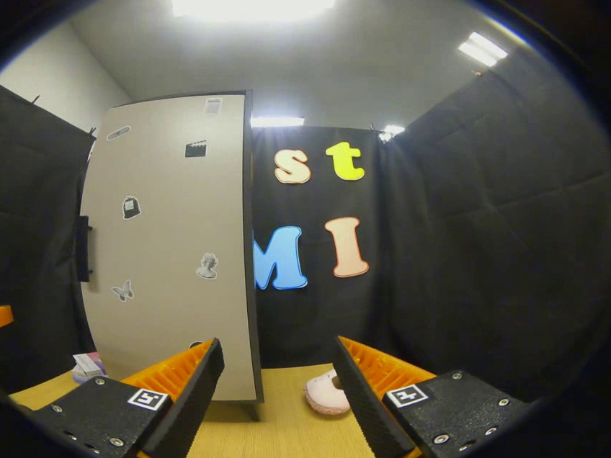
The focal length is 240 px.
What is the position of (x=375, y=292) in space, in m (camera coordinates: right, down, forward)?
(0.321, 0.317, 0.957)

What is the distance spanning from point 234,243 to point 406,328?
2.840 feet

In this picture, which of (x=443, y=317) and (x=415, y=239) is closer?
(x=443, y=317)

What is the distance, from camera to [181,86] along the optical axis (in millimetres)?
1571

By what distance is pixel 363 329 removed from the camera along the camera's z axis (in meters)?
0.912

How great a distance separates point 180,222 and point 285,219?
0.678 meters

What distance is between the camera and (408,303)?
2.892 ft

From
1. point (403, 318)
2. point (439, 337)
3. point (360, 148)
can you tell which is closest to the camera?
point (439, 337)

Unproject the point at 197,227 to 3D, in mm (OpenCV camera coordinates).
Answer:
(-177, -5, 348)

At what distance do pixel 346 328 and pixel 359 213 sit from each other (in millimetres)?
596

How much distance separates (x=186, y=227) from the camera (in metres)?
0.340

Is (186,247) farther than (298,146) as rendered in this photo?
No

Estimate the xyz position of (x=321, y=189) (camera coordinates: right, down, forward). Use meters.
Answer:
(0.081, -0.218, 1.089)

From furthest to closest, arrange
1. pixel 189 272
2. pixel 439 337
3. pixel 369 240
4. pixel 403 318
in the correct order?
1. pixel 369 240
2. pixel 403 318
3. pixel 439 337
4. pixel 189 272

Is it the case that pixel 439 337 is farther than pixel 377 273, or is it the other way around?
pixel 377 273

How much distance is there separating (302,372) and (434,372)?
54.0cm

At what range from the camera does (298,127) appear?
1226 millimetres

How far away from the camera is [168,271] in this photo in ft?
1.031

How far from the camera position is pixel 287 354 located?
0.854 m

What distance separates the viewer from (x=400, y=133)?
3.530 ft

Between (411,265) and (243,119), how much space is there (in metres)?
0.892

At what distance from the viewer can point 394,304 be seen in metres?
0.936

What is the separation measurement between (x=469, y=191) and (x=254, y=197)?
0.912m
